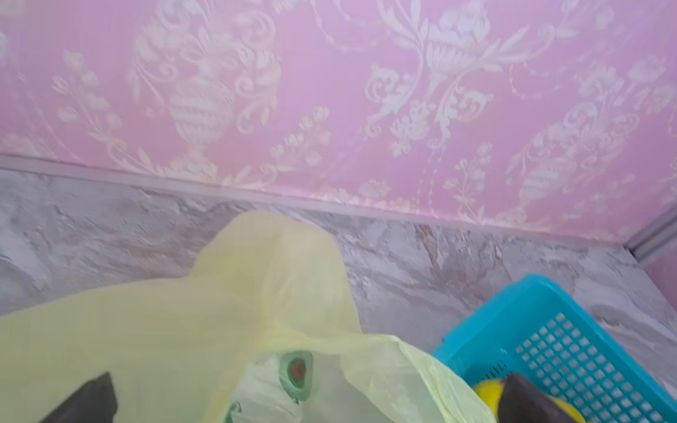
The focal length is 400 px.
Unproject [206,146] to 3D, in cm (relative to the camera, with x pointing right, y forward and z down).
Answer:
(-18.2, 52.6, -8.5)

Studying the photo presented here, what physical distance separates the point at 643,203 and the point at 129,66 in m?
0.881

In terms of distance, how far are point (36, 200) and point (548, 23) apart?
25.25 inches

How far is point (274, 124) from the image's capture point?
0.518m

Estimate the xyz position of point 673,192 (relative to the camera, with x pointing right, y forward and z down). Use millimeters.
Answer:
(600, 767, -36)

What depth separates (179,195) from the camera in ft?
1.727

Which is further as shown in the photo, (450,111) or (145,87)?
(450,111)

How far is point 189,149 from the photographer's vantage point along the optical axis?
0.525 metres

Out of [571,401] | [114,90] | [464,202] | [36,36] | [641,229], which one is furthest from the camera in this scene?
[641,229]

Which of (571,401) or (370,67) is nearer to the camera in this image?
(370,67)

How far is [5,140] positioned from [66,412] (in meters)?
0.555

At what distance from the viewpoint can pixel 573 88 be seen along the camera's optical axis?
0.553m

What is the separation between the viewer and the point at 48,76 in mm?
420

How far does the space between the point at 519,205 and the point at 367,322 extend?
376mm

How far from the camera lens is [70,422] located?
0.079 m

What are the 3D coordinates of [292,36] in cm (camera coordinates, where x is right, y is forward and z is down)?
(-5.3, 43.5, -18.8)

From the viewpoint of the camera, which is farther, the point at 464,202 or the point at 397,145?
the point at 464,202

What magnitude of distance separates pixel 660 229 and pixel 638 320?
0.721 ft

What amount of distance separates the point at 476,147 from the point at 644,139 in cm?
27.4

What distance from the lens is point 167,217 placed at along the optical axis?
496 mm

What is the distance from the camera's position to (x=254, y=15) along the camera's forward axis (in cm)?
41.1

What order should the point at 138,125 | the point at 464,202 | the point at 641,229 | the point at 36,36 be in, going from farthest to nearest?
the point at 641,229, the point at 464,202, the point at 138,125, the point at 36,36

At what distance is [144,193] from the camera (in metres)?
0.505
